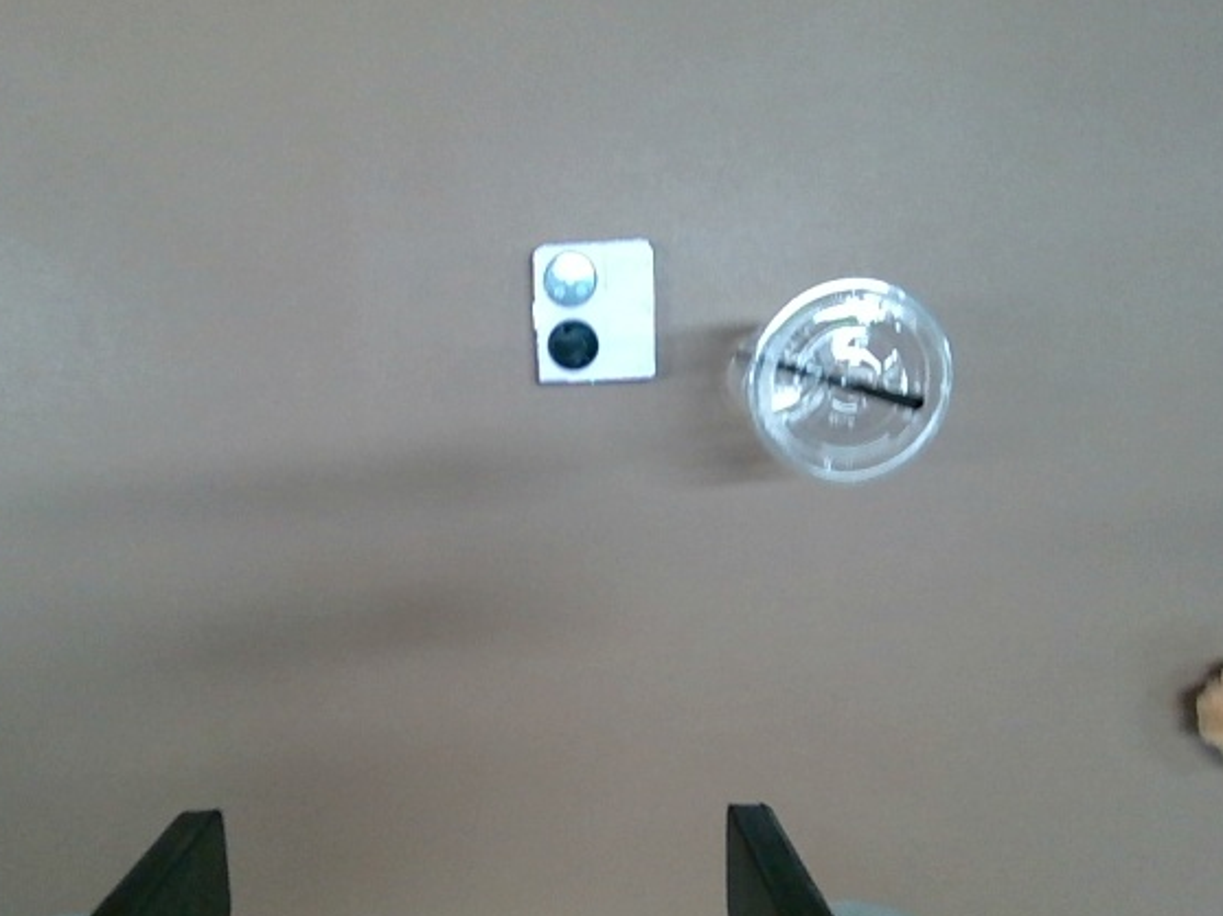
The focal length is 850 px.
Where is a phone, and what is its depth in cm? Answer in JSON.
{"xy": [595, 314], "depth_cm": 53.8}
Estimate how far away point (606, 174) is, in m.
0.522
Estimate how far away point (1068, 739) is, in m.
0.584
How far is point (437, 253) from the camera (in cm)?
53.4
